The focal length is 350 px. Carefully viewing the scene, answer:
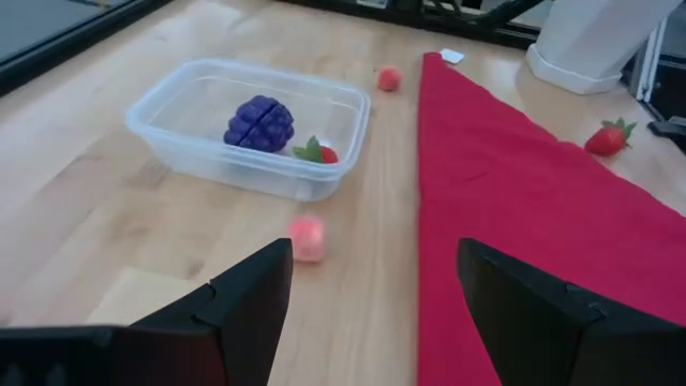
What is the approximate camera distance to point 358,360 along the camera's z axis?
0.195m

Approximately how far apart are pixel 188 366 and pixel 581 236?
31.8cm

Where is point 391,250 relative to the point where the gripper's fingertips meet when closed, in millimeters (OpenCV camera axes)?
(23, 20, 141)

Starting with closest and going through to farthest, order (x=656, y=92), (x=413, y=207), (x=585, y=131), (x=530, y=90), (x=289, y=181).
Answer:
(x=289, y=181) < (x=413, y=207) < (x=585, y=131) < (x=530, y=90) < (x=656, y=92)

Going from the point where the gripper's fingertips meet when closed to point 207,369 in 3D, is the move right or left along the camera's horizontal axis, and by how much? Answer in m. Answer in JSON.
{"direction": "left", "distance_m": 0.032}

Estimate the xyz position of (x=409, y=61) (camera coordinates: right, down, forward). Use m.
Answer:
(0.090, -0.190, 0.487)

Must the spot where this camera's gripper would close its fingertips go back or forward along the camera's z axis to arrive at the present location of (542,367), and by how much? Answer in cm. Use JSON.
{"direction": "back", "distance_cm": 4.2}

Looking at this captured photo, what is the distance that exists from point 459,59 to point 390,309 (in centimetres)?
42.4

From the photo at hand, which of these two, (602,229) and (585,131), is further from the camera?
(585,131)

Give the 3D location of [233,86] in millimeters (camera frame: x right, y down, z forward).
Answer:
(-111, -109, 341)

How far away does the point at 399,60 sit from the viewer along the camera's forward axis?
19.14 inches

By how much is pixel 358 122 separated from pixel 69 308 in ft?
0.729

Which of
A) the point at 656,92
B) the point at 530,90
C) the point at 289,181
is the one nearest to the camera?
the point at 289,181

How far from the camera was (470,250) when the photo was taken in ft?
0.320

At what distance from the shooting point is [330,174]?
236 mm

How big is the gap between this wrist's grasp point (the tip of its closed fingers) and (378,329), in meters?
0.117

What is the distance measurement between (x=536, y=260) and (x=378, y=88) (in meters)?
0.265

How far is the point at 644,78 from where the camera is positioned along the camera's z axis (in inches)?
19.89

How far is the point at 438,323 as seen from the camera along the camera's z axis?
209 mm

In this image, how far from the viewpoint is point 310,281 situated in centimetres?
22.6

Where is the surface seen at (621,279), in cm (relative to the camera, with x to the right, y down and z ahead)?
(20.4, 6.1, 25.5)

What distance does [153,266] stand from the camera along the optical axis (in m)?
0.220

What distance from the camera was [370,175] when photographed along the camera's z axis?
12.13 inches

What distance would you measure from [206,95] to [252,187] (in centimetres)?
12.8

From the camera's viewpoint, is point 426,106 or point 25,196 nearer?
point 25,196

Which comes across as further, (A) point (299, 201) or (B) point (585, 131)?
(B) point (585, 131)

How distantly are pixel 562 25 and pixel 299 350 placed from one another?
524mm
